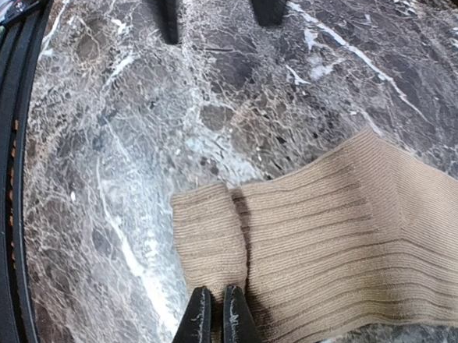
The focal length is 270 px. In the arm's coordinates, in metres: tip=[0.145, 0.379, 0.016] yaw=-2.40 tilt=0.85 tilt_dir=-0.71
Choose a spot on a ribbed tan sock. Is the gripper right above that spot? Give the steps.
Ribbed tan sock: pixel (357, 239)
Where the gripper would land: (216, 299)
Gap right in the image ≈ 0.060 m
Gap up in the image ≈ 0.021 m
Image right, in the arm's axes = (cos(yaw), sin(yaw)) = (cos(-2.40), sin(-2.40)) = (-0.737, -0.675)
Image up, in the arm's axes = (-sin(yaw), cos(yaw)) = (0.675, -0.737)
Move = gap right × image right + gap up × image up = 0.060 × (-0.737, -0.675) + 0.021 × (0.675, -0.737) = (-0.030, -0.056) m
New position = tip + move = (0.145, 0.379) + (-0.030, -0.056) = (0.115, 0.323) m
Length of the move = √((-0.030)² + (-0.056)²) = 0.064 m
Lined up (within 0.02 m)? 0.064 ≥ 0.02, so no
